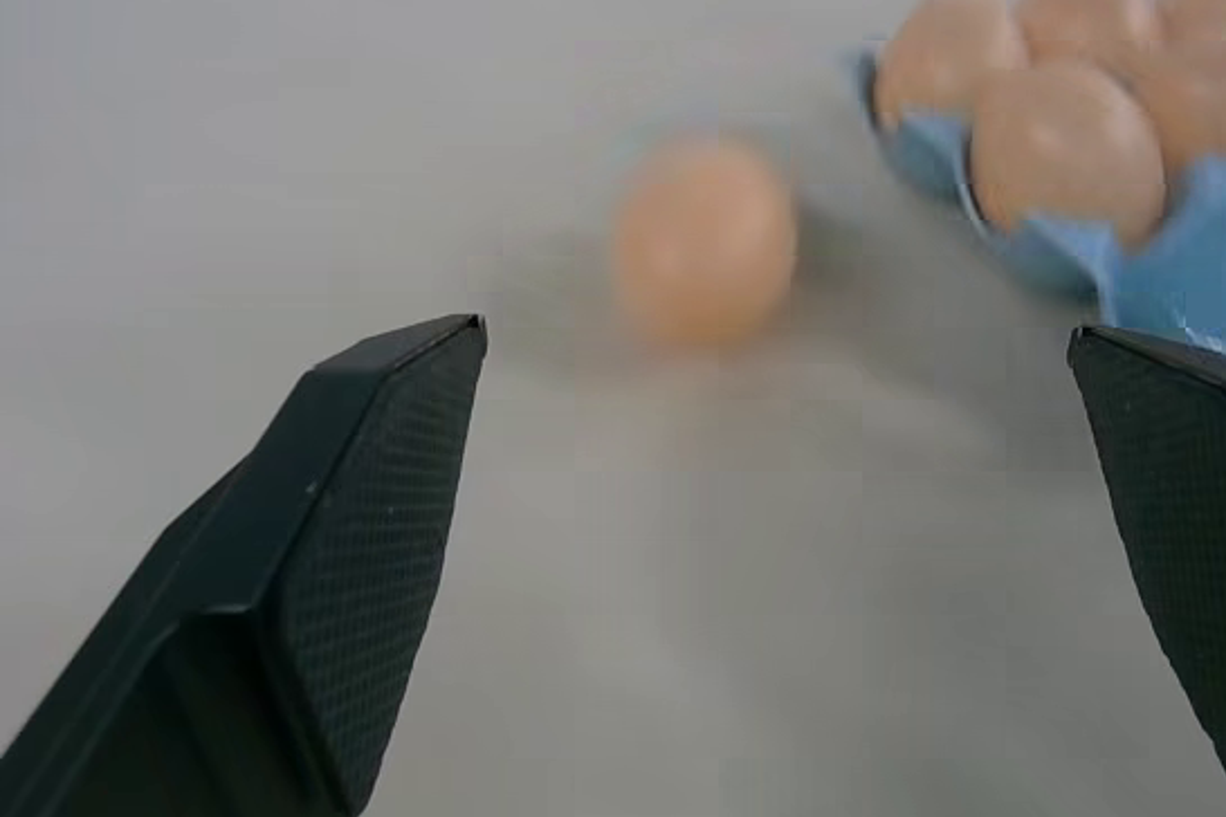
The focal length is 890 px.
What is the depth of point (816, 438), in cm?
17.4
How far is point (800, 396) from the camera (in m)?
0.185
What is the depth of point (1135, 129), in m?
0.190
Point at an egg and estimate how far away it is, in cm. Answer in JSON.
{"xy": [708, 239], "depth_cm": 17.3}
